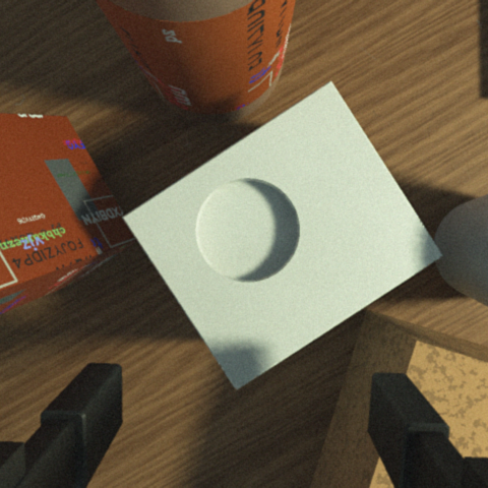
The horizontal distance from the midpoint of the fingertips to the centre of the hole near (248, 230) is 45mm.
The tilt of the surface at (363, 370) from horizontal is 90 deg.
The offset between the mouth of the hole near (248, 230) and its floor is 7mm.
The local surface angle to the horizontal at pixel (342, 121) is 0 deg.
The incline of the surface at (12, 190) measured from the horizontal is 62 deg.
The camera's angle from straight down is 2 deg.
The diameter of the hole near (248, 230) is 35mm.
